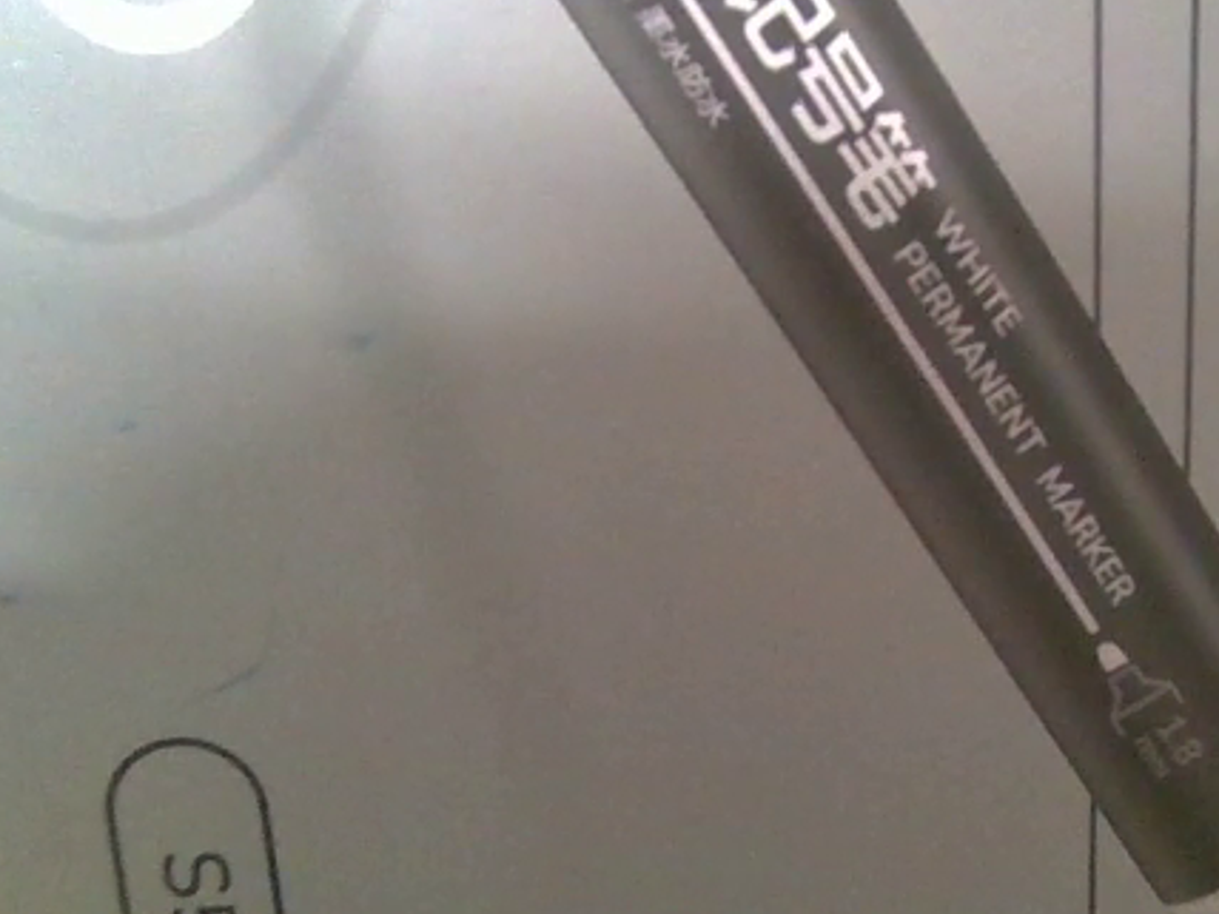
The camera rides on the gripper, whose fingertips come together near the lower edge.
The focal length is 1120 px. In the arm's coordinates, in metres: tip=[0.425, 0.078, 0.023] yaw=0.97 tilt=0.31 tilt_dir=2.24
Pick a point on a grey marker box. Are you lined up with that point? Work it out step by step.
Grey marker box: at (525, 659)
Where the gripper would land: (746, 906)
Offset right in the image ≈ -0.015 m
Offset up in the image ≈ 0.030 m
Image right, in the arm's axes = (cos(yaw), sin(yaw)) = (cos(0.97), sin(0.97)) = (0.565, 0.825)
Image up, in the arm's axes = (-sin(yaw), cos(yaw)) = (-0.825, 0.565)
Move = offset right × image right + offset up × image up = -0.015 × (0.565, 0.825) + 0.030 × (-0.825, 0.565) = (-0.033, 0.005) m
Target = tip + move = (0.425, 0.078) + (-0.033, 0.005) = (0.392, 0.083) m
Length of the move = √((-0.033)² + 0.005²) = 0.033 m
Lined up (within 0.02 m)? 0.033 ≥ 0.02, so no
